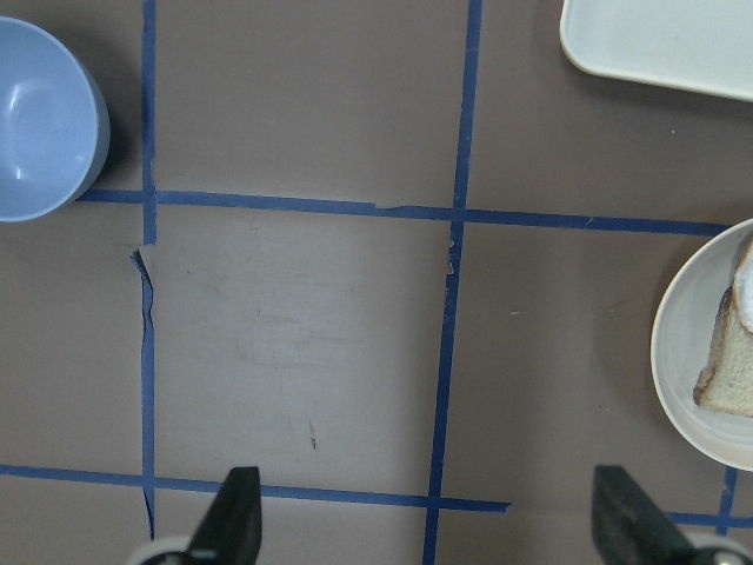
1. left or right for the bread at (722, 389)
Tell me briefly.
It's right for the bread at (722, 389).
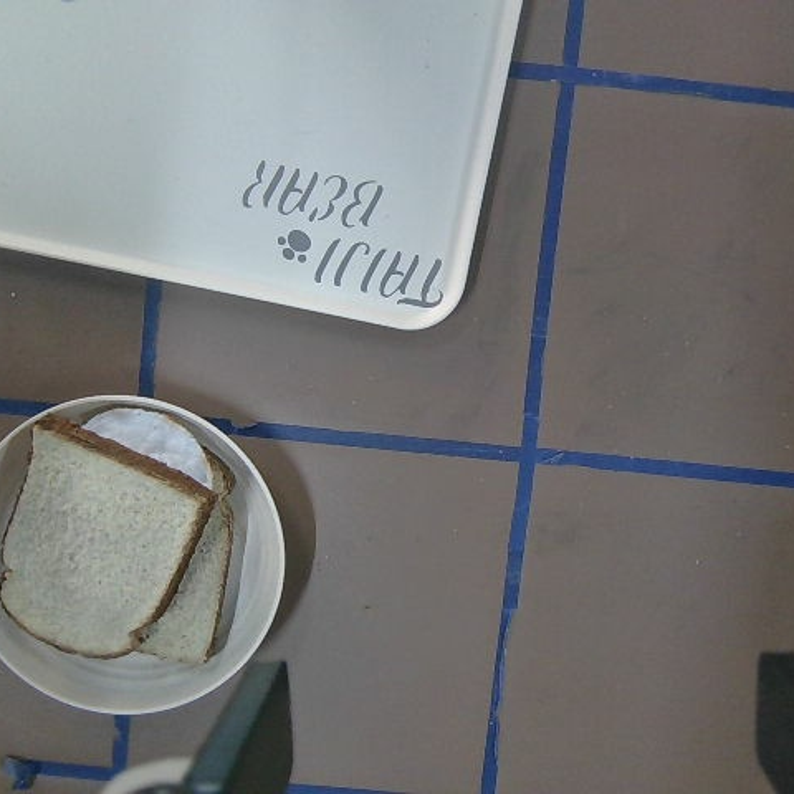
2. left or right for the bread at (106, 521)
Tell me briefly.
It's left for the bread at (106, 521).
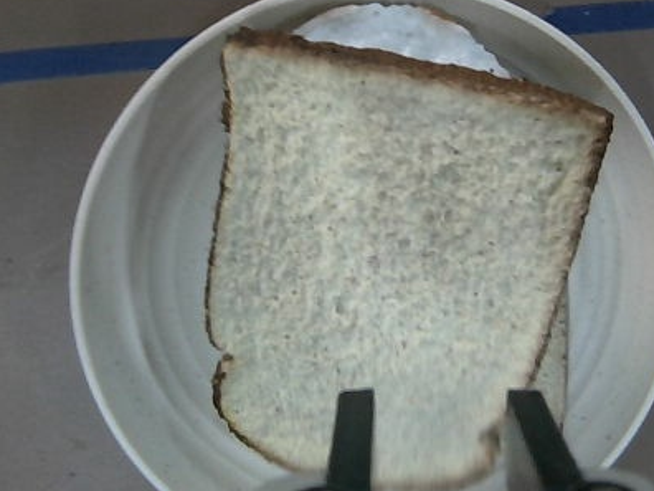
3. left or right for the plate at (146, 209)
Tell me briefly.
It's left for the plate at (146, 209).
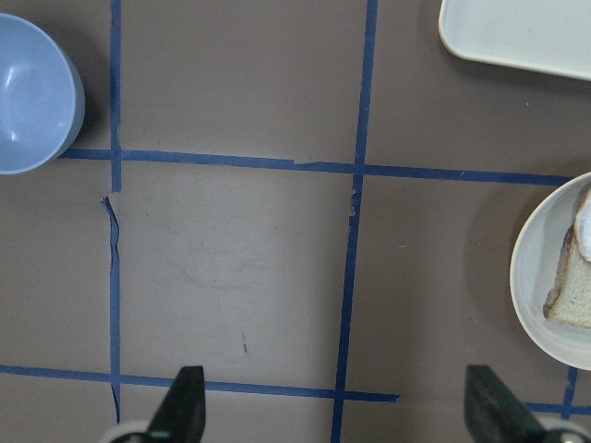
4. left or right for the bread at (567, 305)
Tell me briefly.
It's right for the bread at (567, 305).
